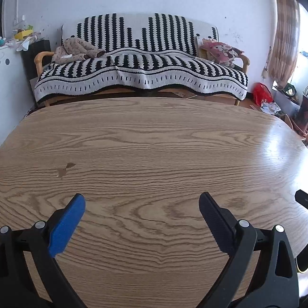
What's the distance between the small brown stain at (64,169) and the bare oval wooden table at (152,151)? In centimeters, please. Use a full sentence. The bare oval wooden table at (152,151) lies at a distance from the small brown stain at (64,169) of about 17.9 centimeters.
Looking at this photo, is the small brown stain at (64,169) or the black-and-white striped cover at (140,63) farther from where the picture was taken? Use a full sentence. When the small brown stain at (64,169) and the black-and-white striped cover at (140,63) are compared by camera distance, the farther is the black-and-white striped cover.
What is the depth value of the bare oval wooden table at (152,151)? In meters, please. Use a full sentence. The estimated depth of the bare oval wooden table at (152,151) from the camera is 0.292 meters.
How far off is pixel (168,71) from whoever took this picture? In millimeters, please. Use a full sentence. Pixel (168,71) has a depth from the camera of 830 millimeters.
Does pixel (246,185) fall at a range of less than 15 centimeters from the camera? Nope.
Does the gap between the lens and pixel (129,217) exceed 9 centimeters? Yep.
